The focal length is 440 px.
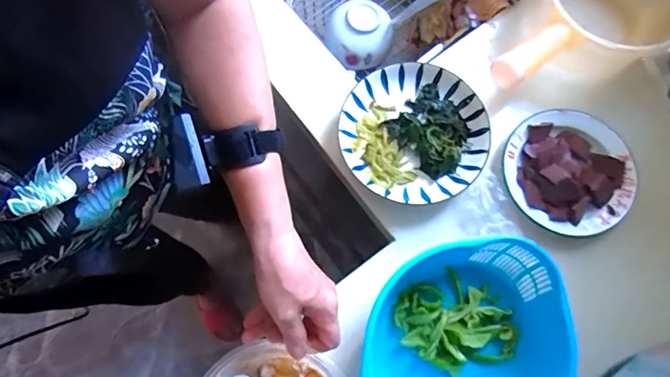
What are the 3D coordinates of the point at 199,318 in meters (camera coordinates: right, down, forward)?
(-0.391, 0.372, 1.259)

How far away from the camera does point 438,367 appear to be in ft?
1.667

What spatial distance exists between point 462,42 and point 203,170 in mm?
436

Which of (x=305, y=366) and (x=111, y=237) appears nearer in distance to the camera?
(x=111, y=237)

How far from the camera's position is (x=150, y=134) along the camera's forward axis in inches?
14.48

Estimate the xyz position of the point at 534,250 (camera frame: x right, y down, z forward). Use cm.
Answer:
(20.4, 6.4, 46.0)

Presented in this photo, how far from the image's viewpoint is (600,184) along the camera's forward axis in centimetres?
53.4

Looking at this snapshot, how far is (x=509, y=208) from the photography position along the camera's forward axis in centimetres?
53.8

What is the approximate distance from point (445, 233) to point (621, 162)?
0.748 feet

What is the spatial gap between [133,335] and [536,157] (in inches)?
47.08

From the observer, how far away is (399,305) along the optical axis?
513 mm

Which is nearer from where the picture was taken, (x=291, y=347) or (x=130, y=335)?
(x=291, y=347)

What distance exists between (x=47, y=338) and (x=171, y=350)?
14.97 inches

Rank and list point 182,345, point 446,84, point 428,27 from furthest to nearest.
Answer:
1. point 182,345
2. point 428,27
3. point 446,84

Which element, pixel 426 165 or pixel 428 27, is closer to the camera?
pixel 426 165

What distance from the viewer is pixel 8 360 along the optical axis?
4.150ft

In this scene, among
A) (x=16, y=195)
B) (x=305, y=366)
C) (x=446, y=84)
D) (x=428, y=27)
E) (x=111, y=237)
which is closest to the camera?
(x=16, y=195)

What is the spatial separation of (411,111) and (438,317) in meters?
0.253

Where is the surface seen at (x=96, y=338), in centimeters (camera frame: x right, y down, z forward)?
(-69.1, 43.3, 126.0)

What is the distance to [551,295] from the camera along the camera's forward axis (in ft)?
1.547

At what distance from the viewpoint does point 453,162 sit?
53.1 cm

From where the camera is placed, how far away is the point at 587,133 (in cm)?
55.5

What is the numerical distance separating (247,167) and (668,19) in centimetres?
57.4
